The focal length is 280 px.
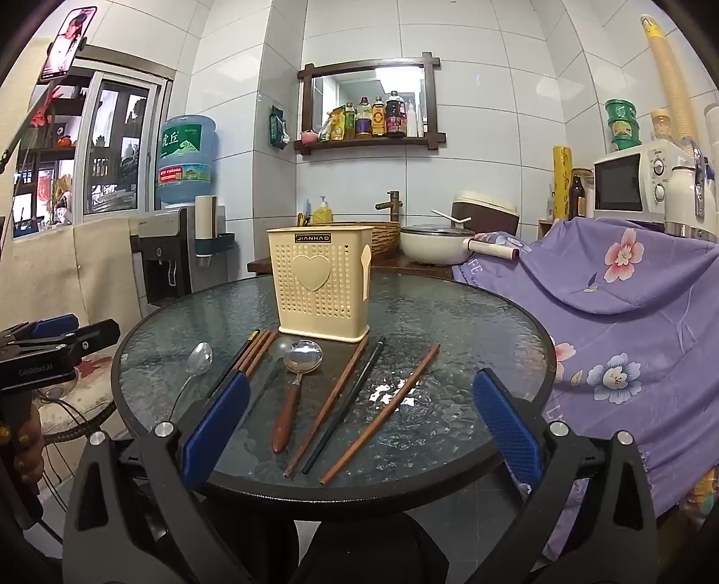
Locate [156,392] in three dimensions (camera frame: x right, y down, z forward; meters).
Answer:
(-0.227, 0.115, 0.233)

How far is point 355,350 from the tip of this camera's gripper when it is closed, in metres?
0.237

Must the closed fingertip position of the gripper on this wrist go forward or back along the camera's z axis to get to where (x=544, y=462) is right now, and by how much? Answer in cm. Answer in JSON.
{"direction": "back", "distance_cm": 7.6}

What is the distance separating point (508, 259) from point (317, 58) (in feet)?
4.950

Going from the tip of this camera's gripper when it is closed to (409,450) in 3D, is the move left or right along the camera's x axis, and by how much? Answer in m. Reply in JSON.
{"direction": "right", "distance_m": 0.038}

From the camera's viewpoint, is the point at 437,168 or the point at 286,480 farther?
the point at 437,168

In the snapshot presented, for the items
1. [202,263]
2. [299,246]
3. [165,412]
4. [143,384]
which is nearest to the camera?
[165,412]

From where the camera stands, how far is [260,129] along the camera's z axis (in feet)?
3.372

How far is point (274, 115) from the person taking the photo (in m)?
1.062

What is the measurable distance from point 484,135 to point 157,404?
1521 mm

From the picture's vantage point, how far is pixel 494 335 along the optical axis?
39.3 centimetres

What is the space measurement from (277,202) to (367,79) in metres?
0.841

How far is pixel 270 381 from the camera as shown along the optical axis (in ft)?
0.930

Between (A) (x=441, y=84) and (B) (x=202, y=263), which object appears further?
(A) (x=441, y=84)

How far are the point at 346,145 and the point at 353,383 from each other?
127.9 cm

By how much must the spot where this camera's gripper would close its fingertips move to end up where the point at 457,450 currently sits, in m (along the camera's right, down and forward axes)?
(0.077, 0.091, 0.054)

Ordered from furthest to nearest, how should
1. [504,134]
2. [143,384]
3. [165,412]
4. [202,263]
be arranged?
[504,134]
[202,263]
[143,384]
[165,412]

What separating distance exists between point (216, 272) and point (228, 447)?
1.074m

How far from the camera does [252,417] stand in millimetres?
223

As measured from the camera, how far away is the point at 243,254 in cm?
114.0

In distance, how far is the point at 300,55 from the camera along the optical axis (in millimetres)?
1178

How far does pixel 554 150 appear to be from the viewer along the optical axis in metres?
0.922

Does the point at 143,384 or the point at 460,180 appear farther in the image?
the point at 460,180

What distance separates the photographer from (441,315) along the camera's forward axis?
1.595 feet

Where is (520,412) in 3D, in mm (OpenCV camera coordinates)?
(53, 40, 73)

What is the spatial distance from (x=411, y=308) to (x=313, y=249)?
0.828 feet

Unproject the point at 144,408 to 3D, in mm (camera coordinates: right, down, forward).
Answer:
(-224, 123, 204)
